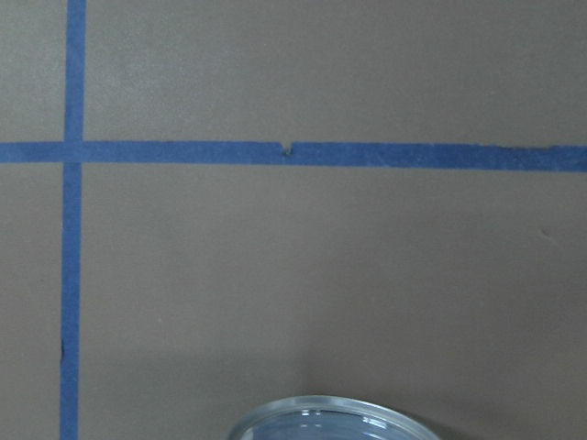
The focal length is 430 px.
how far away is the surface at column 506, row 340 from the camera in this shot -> From where the picture was taken, the surface at column 506, row 340 is about 16.8 centimeters away.
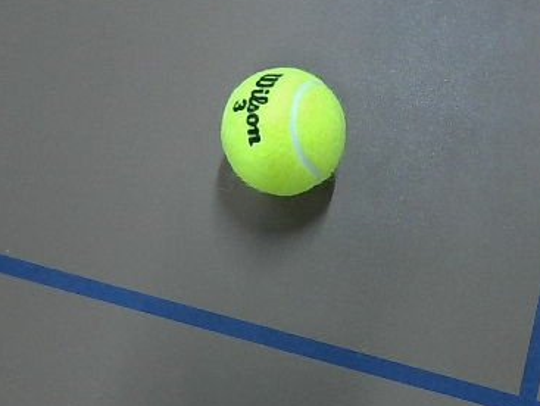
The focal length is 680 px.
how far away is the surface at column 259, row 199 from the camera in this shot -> From where the picture was taken, the surface at column 259, row 199 is about 40.3 centimeters away.
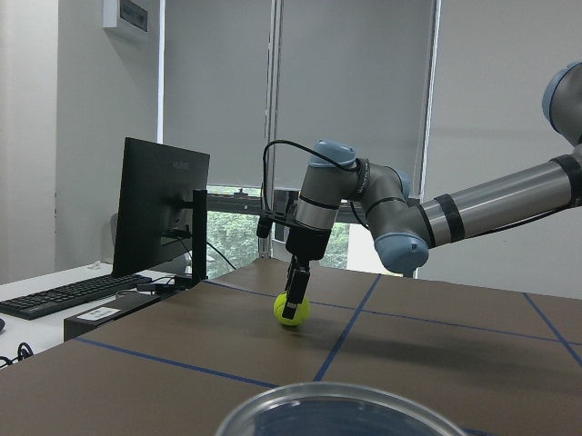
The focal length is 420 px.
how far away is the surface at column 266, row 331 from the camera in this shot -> From where the picture was taken, the surface at column 266, row 331 is about 77.0 centimeters away.
